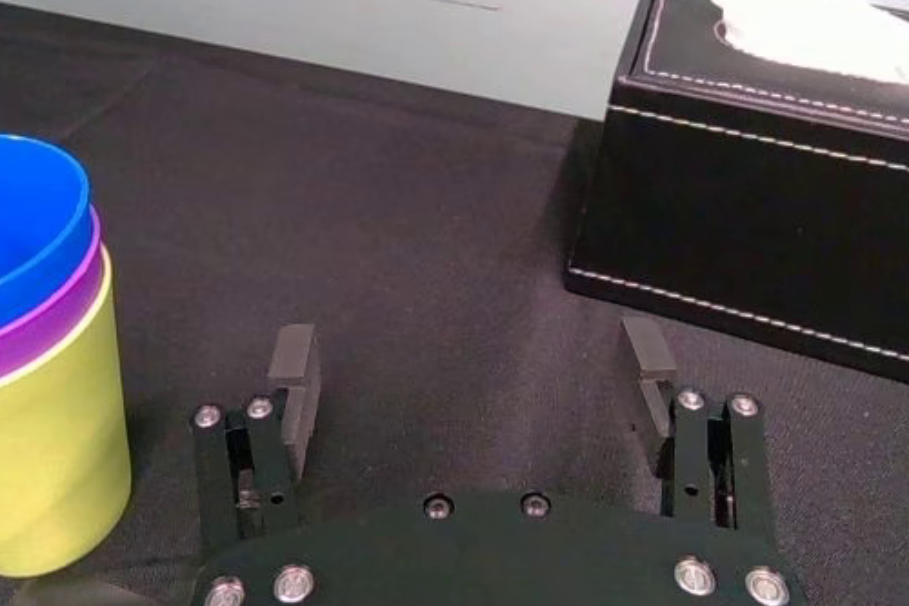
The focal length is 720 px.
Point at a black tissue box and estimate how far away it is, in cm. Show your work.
Location: (800, 210)
Opposite edges: (776, 344), (849, 77)
Size in the image = sqrt((849 - 776)**2 + (344 - 77)**2) = 277 px
Actual size ~ 9.9 cm
Depth = focal length * actual size / size in the image = 720 * 9.9 / 277 = 25.7 cm
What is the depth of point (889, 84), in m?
0.242
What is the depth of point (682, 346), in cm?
26.8
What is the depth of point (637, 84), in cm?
23.2
